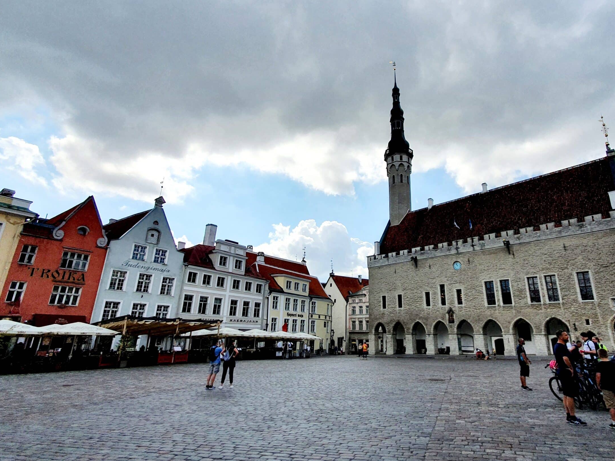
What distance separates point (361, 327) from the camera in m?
50.4

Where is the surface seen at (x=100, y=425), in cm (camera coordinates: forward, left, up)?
(699, 400, -380)

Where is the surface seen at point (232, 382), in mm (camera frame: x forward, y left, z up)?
(12795, 2703, -5549)

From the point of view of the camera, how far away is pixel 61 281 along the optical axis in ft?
76.0

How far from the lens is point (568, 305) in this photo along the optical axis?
2647 cm

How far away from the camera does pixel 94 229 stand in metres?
25.5

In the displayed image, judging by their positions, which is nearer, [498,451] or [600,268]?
[498,451]

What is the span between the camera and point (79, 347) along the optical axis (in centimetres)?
2192

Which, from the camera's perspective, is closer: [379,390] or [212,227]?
[379,390]

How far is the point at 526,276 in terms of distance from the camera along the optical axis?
29.2 m

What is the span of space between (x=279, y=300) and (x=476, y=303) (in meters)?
20.2

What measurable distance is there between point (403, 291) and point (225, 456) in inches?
1390

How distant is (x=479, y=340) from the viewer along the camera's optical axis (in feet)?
101

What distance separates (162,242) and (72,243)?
6221 mm

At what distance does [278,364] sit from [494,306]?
2060 centimetres

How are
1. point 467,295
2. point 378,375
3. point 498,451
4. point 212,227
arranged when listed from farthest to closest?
point 212,227
point 467,295
point 378,375
point 498,451

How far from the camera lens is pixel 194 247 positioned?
33.5 meters

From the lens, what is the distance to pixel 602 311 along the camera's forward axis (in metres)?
24.8

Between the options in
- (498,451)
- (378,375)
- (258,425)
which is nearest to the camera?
(498,451)

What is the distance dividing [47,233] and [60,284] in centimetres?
336

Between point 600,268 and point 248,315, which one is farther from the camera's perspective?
point 248,315

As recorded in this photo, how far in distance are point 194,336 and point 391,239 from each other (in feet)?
86.0

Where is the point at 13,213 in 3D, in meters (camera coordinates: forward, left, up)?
(21.73, 17.47, 0.99)
